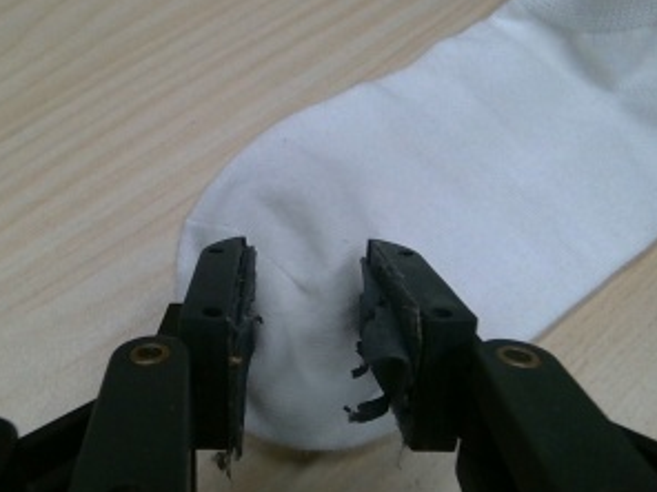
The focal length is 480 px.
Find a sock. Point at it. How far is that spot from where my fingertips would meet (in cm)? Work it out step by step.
Where the fingertips would meet: pixel (307, 289), depth ≈ 11.4 cm
Sock: pixel (529, 151), depth ≈ 12.4 cm
Forward = object depth - fingertip depth = 12.4 - 11.4 = 1.0 cm
Right of the fingertips ≈ 5.9 cm
Down from the fingertips ≈ -3.5 cm
Distance = sqrt(forward^2 + right^2 + down^2) = sqrt(1.0^2 + 5.9^2 + (-3.5)^2) = 6.9 cm
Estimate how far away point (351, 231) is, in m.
0.106
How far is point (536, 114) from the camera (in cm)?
12.9
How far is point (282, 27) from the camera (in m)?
0.158
